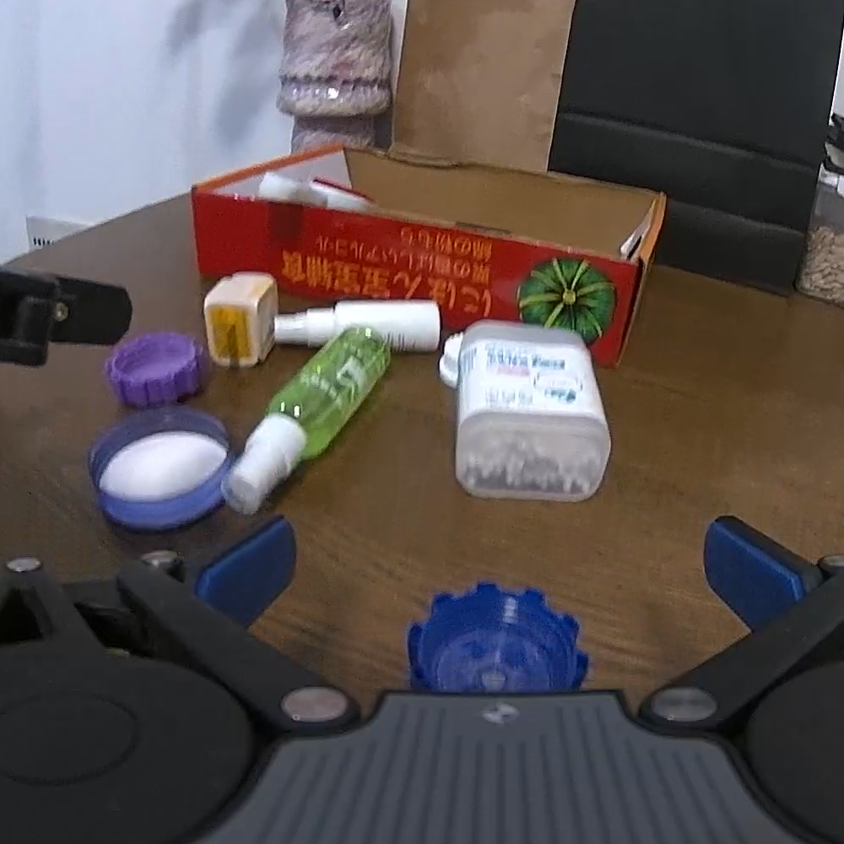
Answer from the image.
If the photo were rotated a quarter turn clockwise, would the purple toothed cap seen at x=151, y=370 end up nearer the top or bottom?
top
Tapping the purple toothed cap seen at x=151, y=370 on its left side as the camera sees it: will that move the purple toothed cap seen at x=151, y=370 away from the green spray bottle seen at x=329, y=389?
no
